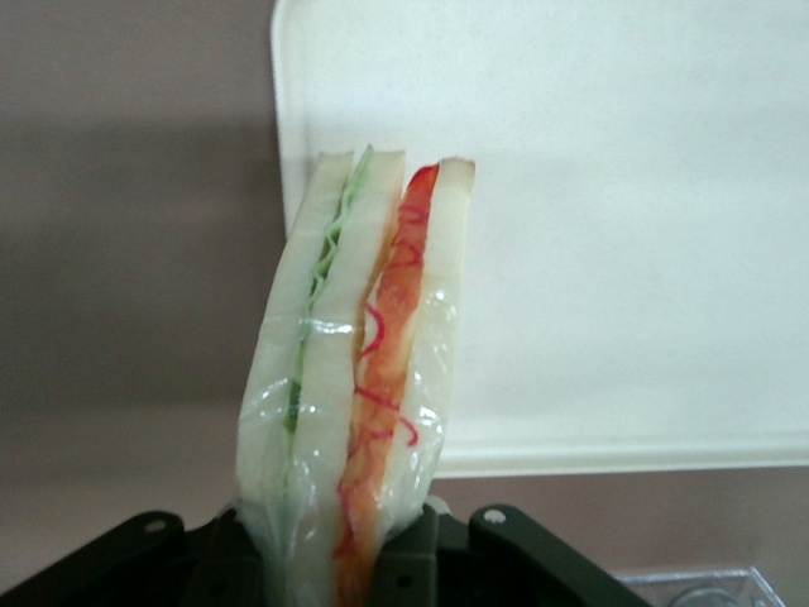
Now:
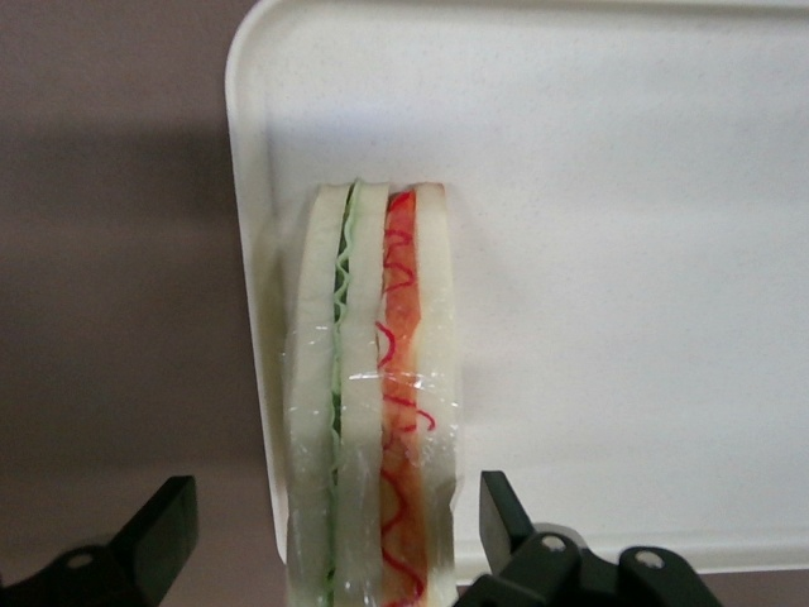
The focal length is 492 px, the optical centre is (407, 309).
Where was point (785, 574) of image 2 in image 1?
[735, 472]
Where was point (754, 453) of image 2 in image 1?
[705, 365]
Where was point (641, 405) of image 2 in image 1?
[610, 324]
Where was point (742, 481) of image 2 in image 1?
[697, 390]
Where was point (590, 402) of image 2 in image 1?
[568, 322]
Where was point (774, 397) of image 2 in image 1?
[720, 317]
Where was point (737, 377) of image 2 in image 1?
[689, 299]
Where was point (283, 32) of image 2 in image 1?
[318, 20]
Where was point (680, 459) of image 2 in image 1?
[645, 372]
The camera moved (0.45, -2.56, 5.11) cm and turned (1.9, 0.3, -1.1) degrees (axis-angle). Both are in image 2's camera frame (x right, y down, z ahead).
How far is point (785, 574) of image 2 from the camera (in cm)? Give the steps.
Match in image 1: (735, 472)
Lens distortion: small
With the camera's turn undone = (735, 472) rotated by (-1.9, -0.3, 1.1) degrees = (732, 496)
Shift in y = 496 - 574 = -78 px
Pixels from centre = 496 - 309 = 187 px
Depth = (focal length * move down - pixels from centre * move ahead) / shift = (492 * (-2.56) - 187 * 5.11) / (-78) = (-1259.52 - 955.57) / (-78) = -2215.09 / (-78) = 28.4 cm
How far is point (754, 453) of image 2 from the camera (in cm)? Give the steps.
Match in image 1: (705, 365)
Lens distortion: small
With the camera's turn undone = (705, 365) rotated by (-1.9, -0.3, 1.1) degrees = (702, 387)
Shift in y = 387 - 453 = -66 px
Pixels from centre = 387 - 309 = 78 px
Depth = (focal length * move down - pixels from centre * move ahead) / shift = (492 * (-2.56) - 78 * 5.11) / (-66) = (-1259.52 - 398.58) / (-66) = -1658.1 / (-66) = 25.1 cm
